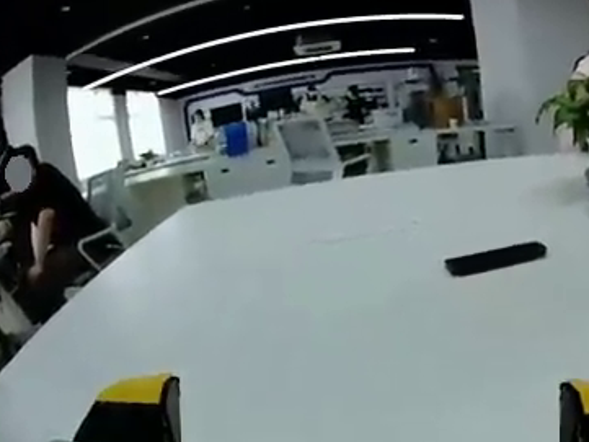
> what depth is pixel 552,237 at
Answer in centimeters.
42.4cm.
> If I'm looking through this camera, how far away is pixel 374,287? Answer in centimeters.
42.3cm.
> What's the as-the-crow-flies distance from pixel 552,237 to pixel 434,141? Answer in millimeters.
2286mm.
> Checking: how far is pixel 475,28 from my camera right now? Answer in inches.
111.5in.
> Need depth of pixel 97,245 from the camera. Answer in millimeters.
1687mm.
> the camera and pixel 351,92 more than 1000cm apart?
No.
